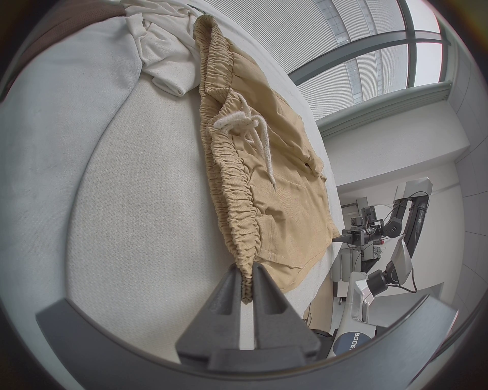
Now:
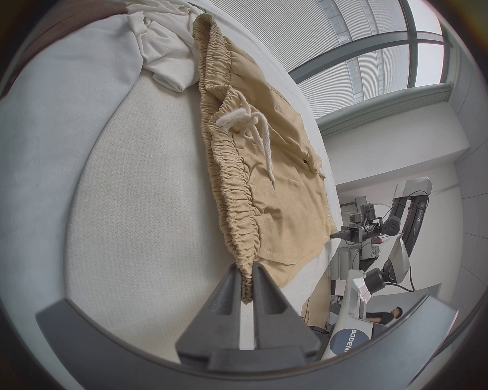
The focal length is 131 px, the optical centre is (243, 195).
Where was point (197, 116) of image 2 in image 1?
[197, 121]
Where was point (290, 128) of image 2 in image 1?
[291, 131]
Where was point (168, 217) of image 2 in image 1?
[170, 227]
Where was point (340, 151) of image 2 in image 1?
[340, 152]
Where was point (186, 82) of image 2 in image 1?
[186, 86]
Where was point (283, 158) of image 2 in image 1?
[284, 161]
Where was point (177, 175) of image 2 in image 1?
[178, 183]
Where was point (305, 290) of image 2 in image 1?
[308, 294]
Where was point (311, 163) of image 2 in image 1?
[313, 166]
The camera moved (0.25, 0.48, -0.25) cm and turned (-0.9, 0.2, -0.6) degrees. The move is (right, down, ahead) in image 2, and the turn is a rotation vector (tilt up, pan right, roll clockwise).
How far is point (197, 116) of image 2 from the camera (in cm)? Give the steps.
Same point in image 1: (197, 121)
Lens distortion: too large to triangulate
Depth ≈ 12.1 cm
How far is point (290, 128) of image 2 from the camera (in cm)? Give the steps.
Same point in image 1: (291, 131)
Lens distortion: too large to triangulate
Depth ≈ 18.1 cm
